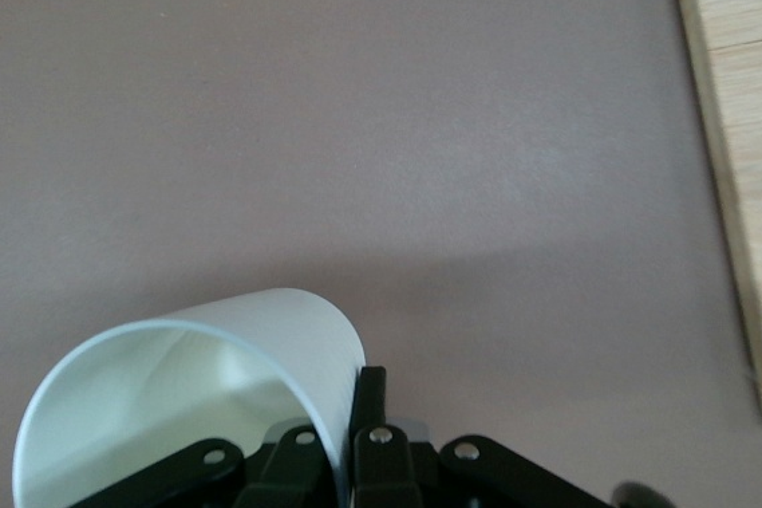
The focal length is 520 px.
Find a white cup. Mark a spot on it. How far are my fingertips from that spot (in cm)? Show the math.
Where the fingertips would meet: pixel (354, 393), depth ≈ 16.4 cm
White cup: pixel (229, 369), depth ≈ 20.2 cm
Ahead = object depth - fingertip depth = 20.2 - 16.4 = 3.8 cm
Right of the fingertips ≈ -5.2 cm
Down from the fingertips ≈ 0.5 cm
Straight-line distance = √(ahead² + right² + down²) = √(3.8² + (-5.2)² + 0.5²) = 6.5 cm
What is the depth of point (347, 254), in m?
0.27
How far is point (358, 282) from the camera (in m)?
0.27
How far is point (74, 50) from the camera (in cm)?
27.6
